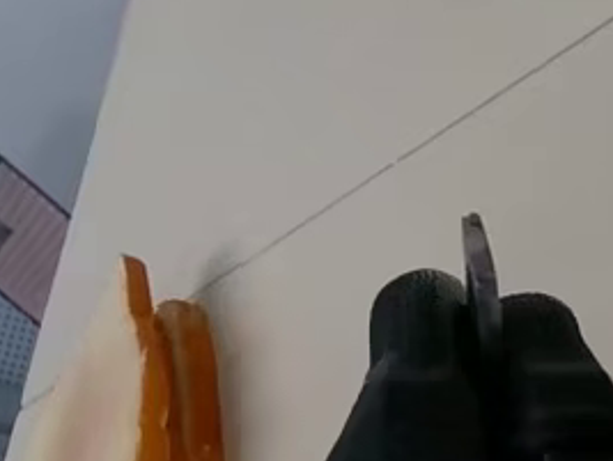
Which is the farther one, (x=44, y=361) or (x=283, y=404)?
(x=44, y=361)

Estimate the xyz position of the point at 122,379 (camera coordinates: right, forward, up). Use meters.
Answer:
(-0.061, 0.308, -0.051)

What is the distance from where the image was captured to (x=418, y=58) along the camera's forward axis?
0.271 m

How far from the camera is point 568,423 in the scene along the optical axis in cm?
6.7

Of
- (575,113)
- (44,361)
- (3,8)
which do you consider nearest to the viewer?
(575,113)

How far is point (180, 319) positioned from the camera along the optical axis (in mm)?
351

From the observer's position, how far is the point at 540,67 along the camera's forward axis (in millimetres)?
212

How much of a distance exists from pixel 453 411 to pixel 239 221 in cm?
30.1

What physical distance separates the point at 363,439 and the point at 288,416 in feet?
0.667

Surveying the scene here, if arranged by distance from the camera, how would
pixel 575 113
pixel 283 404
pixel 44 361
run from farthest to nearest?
pixel 44 361
pixel 283 404
pixel 575 113

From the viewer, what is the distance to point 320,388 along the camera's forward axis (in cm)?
25.5

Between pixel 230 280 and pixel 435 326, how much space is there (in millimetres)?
275

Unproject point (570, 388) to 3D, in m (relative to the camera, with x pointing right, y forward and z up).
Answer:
(0.022, 0.072, -0.013)

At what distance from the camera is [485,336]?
82 mm

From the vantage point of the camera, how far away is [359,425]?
7.1cm

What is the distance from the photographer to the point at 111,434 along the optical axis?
0.294 metres

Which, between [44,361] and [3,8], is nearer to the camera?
[44,361]

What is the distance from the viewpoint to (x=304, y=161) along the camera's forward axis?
326mm

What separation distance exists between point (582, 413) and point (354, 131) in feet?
0.759

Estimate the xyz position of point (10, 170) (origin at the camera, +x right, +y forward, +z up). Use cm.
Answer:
(-31.2, 98.7, 6.2)

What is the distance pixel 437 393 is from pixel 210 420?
247 mm

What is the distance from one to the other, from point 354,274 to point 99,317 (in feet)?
0.451
